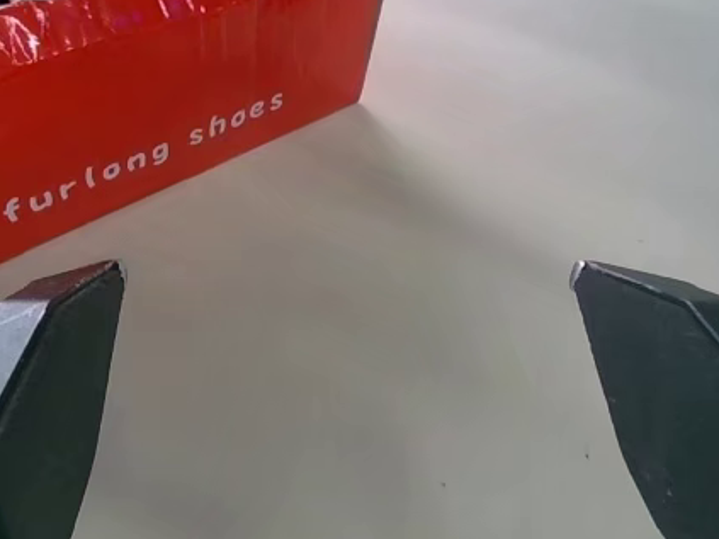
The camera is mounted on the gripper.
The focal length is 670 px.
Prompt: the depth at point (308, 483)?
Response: I'd say 15.3 cm.

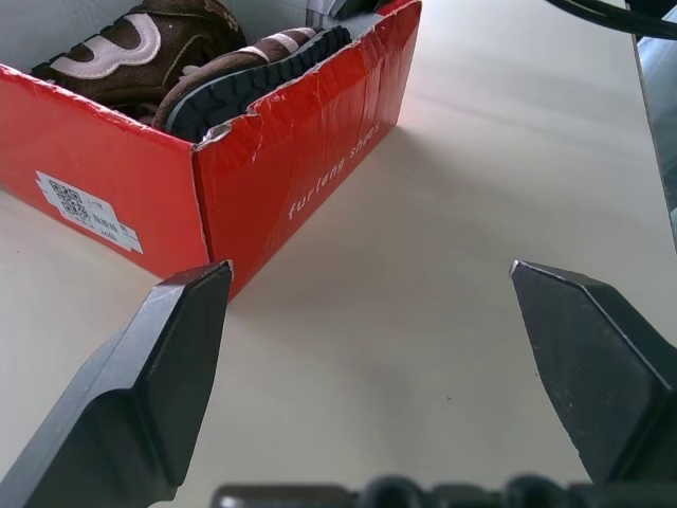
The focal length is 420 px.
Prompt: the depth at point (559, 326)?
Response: I'd say 8.3 cm.

